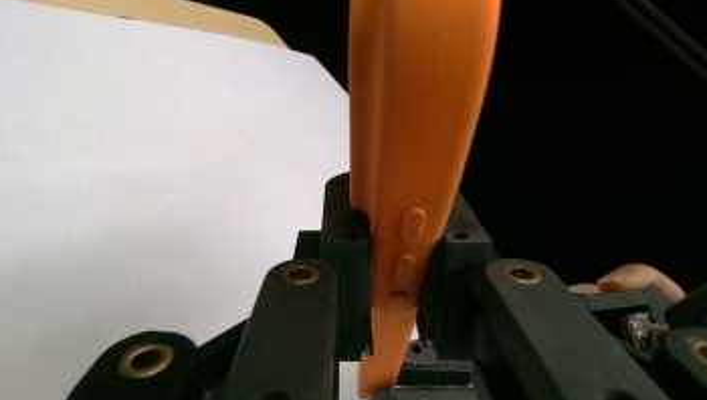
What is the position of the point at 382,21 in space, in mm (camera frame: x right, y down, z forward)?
(4, -23, 58)

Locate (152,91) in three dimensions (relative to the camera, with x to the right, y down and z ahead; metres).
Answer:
(-0.155, -0.084, 0.342)

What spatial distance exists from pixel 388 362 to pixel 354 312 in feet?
0.16

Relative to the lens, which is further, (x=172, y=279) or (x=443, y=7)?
(x=172, y=279)

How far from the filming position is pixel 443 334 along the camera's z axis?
3.38 inches

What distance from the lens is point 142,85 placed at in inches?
13.34

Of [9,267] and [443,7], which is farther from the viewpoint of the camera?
[9,267]

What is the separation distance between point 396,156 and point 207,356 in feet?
0.14

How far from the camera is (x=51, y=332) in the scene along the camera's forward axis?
0.19m

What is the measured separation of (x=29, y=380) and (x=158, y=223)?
4.27 inches

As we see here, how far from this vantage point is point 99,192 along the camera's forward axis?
0.25 metres

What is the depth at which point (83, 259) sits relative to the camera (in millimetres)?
222

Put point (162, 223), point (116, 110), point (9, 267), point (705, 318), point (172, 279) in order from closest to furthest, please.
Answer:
point (705, 318) → point (9, 267) → point (172, 279) → point (162, 223) → point (116, 110)

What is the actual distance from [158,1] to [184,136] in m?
0.25

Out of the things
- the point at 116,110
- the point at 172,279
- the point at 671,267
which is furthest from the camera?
the point at 671,267

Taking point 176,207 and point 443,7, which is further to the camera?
point 176,207

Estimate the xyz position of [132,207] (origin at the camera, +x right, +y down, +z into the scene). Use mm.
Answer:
(-131, 4, 262)

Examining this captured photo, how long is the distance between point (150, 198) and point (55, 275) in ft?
0.25

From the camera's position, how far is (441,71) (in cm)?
6.1

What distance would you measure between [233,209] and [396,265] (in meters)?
0.25

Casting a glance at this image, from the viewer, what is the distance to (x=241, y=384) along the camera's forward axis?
52 mm

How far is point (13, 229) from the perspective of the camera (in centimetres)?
21.0

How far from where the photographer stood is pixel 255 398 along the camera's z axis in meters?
0.05
